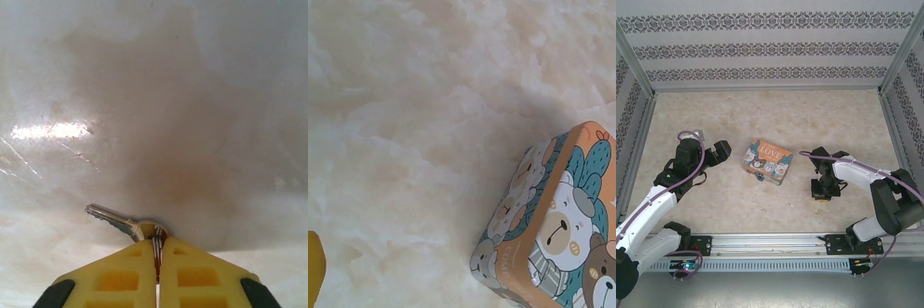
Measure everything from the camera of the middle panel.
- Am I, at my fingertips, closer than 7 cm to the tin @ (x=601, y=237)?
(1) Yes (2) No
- (2)
